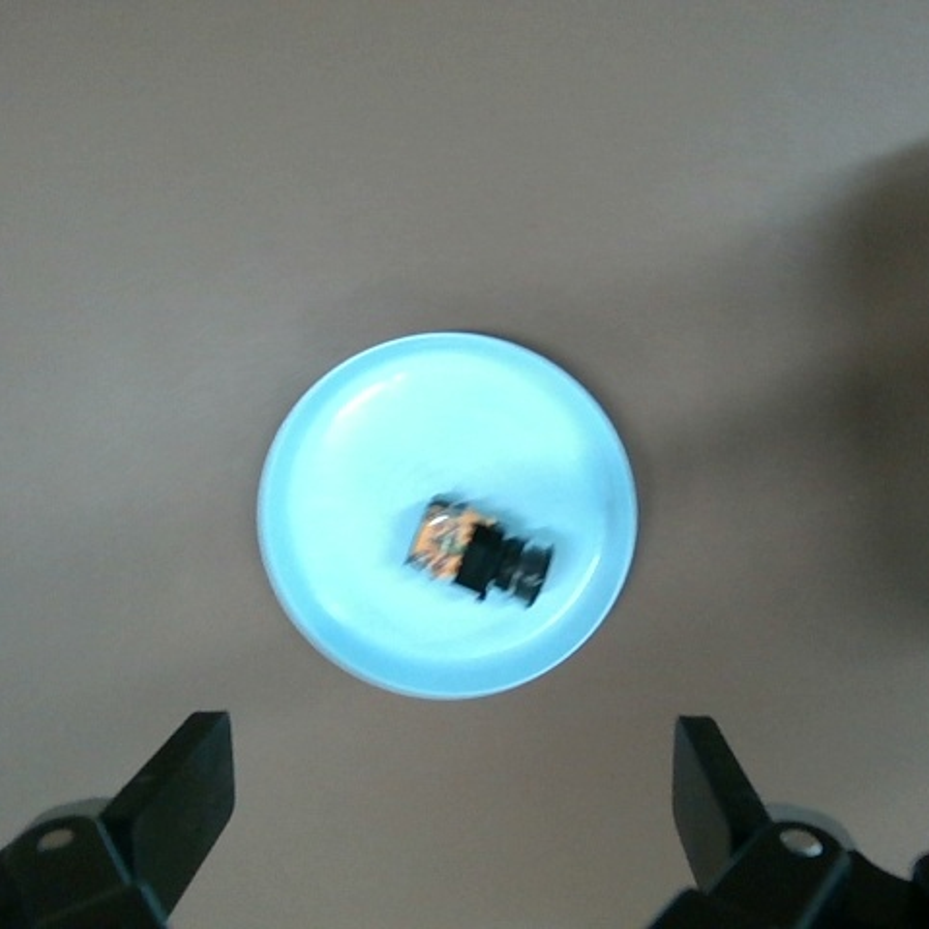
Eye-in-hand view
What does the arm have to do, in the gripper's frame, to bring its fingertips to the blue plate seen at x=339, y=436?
Left by 70 millimetres; up by 62 millimetres; forward by 216 millimetres.
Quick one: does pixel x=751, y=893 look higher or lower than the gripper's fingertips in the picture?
Lower.
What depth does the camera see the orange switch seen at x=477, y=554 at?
Approx. 360 millimetres.
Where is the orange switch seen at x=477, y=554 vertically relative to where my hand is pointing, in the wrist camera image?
Up by 6 millimetres.
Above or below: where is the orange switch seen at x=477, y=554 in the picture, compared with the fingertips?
Above.
